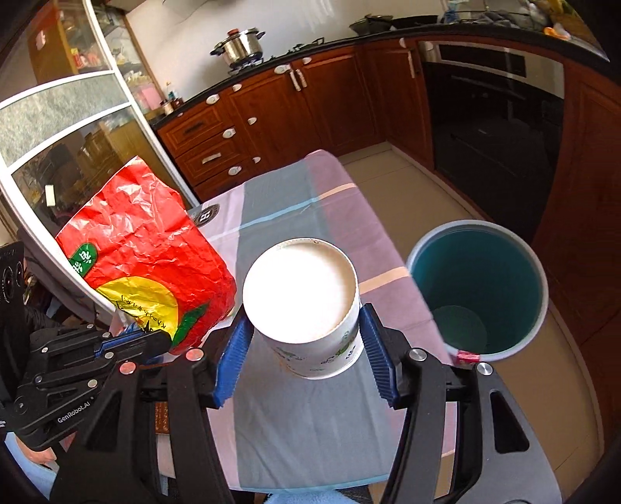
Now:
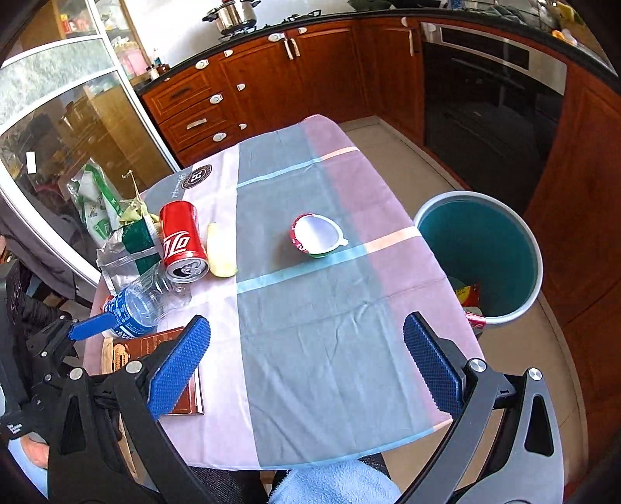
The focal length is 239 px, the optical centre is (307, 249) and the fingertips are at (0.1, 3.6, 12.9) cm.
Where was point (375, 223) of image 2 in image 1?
[364, 265]
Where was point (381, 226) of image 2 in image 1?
[369, 267]
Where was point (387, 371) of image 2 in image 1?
[361, 412]
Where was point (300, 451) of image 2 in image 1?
[276, 477]
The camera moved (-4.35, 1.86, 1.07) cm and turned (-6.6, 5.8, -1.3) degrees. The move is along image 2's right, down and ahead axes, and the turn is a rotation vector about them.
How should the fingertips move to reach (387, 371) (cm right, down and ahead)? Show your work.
In image 1: (361, 412)
Lens distortion: noticeable, but triangulation still works here
Without the rotation = (361, 412) rotated by (6.6, -5.8, 1.3) degrees = (330, 373)
Parallax in x = 330 - 387 = -57 px
Pixels from centre = 330 - 307 = 23 px
Depth = (focal length · move right - pixels from centre · move ahead) / parallax = (239 · (-4.35) - 23 · 1.07) / (-57) = (-1039.65 - 24.61) / (-57) = -1064.26 / (-57) = 18.7 cm
Right of the camera ≈ 7.2 cm
Down from the camera ≈ 11.0 cm
Offset = (right, down, depth) - fingertips = (7.2, 11.0, 18.7) - (0.1, 3.6, 12.9) = (7.1, 7.4, 5.8) cm
If I closed now, would that point be between the fingertips? no
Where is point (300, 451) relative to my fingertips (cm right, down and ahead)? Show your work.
In image 1: (276, 477)
Lens distortion: too large to triangulate
Estimated depth ≈ 15.3 cm
Right of the camera ≈ -0.6 cm
Down from the camera ≈ 17.6 cm
Offset = (right, down, depth) - fingertips = (-0.6, 17.6, 15.3) - (0.1, 3.6, 12.9) = (-0.7, 14.0, 2.4) cm
If I closed now, would that point be between the fingertips? no
